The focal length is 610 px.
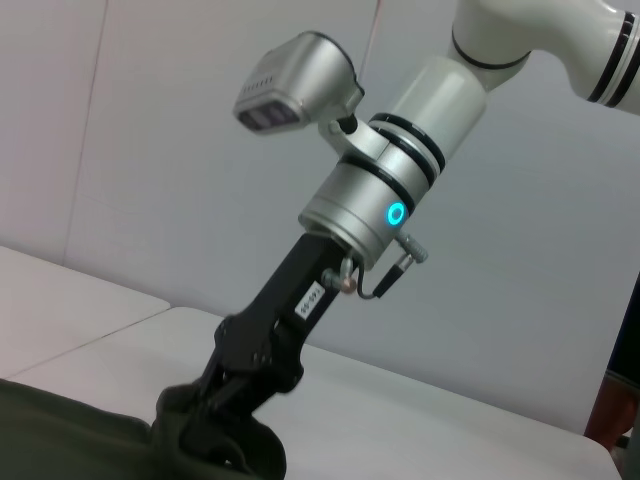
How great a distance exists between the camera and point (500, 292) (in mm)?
768

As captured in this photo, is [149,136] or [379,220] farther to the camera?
[149,136]

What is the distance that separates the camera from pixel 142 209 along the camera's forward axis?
86.9 centimetres

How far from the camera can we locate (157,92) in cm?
83.5

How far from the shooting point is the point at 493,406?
2.559ft

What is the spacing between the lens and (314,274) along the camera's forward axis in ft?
1.320

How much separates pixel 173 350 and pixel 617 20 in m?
0.543

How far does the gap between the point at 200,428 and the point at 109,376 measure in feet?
0.815

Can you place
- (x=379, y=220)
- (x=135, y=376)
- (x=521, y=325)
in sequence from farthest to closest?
1. (x=521, y=325)
2. (x=135, y=376)
3. (x=379, y=220)

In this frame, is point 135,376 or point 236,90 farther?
point 236,90

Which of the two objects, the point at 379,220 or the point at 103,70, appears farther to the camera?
the point at 103,70

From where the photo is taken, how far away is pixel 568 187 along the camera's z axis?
2.409ft

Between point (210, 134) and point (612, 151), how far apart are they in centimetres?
50.1

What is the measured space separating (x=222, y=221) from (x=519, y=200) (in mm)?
389

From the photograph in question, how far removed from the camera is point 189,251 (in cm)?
86.1

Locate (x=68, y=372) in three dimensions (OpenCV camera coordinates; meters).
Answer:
(-0.237, 0.125, 0.596)

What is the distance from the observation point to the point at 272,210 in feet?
2.690

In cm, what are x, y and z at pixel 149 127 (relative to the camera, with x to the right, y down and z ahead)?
(-22.7, -16.0, 84.6)

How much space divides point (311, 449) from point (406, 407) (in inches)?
7.06

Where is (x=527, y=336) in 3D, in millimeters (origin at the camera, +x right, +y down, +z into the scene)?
(268, 117, 768)

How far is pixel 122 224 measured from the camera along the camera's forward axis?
0.881 metres

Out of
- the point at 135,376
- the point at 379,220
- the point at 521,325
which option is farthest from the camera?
the point at 521,325

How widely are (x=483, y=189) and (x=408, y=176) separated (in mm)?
369
